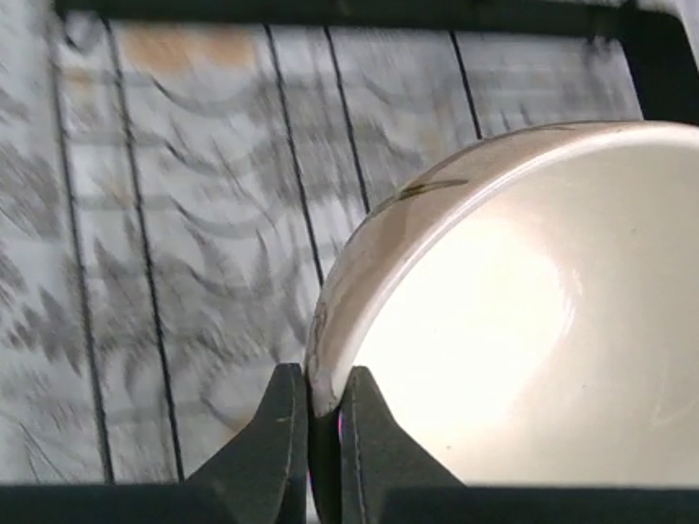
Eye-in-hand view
1. Find a white bowl. Give the pixel, then the depth in cm. Not visible? Then just say 'null'.
(611,310), 18.3 cm
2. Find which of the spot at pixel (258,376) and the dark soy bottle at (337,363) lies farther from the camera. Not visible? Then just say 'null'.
null
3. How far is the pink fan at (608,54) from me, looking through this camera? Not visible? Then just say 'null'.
null
